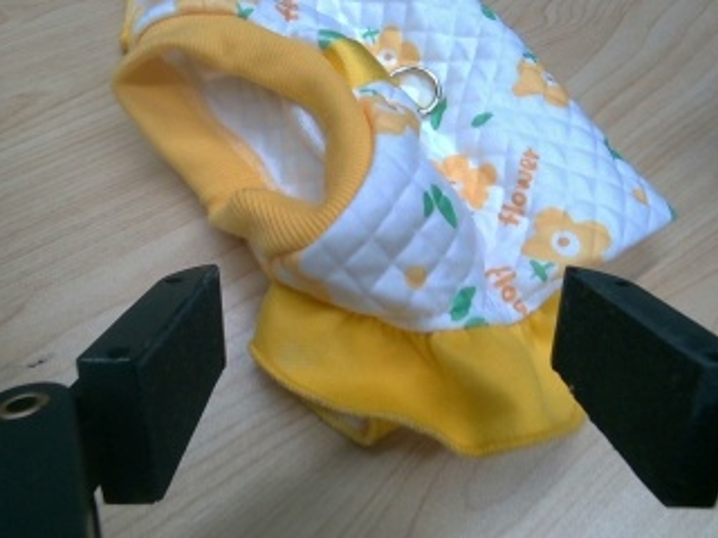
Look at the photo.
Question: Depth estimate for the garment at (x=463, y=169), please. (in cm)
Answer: 18.6 centimetres

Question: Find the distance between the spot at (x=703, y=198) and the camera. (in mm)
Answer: 211 millimetres

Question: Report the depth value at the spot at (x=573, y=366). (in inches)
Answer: 3.6 inches

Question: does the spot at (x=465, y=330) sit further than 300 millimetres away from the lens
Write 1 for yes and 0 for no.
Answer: 0

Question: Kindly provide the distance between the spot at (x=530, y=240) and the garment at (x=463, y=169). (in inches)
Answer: 1.6 inches

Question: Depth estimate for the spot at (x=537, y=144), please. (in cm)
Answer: 17.8 centimetres

